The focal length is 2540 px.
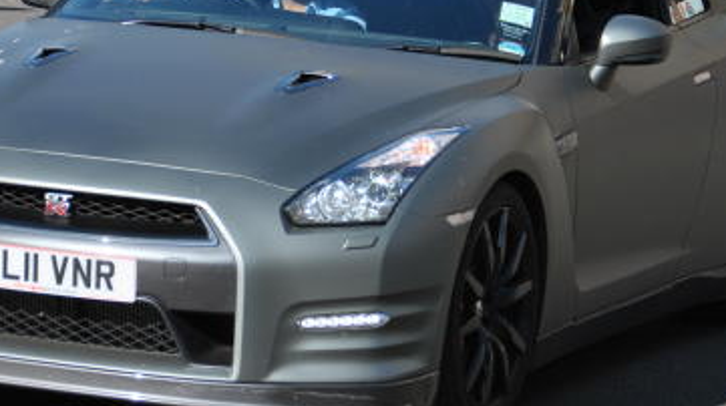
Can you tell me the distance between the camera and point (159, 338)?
6.10 metres

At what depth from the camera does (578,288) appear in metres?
7.20

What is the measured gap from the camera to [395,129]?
20.9 feet

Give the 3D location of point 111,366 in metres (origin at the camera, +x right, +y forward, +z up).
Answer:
(-0.60, 6.06, -0.39)

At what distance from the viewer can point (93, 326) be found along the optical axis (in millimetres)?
6138

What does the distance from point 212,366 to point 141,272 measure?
0.29m

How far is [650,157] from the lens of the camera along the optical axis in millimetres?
7630

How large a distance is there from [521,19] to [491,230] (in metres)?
1.03

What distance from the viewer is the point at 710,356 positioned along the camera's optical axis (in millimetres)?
8257

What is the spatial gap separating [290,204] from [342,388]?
461 millimetres

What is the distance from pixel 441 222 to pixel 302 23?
129 centimetres

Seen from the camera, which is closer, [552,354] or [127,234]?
[127,234]

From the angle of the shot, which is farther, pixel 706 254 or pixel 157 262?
pixel 706 254

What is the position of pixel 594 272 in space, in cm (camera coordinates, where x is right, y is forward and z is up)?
(67, 733, -20)

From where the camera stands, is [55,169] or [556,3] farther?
[556,3]

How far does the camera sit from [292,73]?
263 inches

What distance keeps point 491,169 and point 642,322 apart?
1.73m

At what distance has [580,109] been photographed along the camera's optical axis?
716 centimetres

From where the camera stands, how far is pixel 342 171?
615cm

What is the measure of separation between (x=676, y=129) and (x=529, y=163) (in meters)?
1.29

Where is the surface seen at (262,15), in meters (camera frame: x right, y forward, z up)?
(-0.29, 7.33, 0.54)
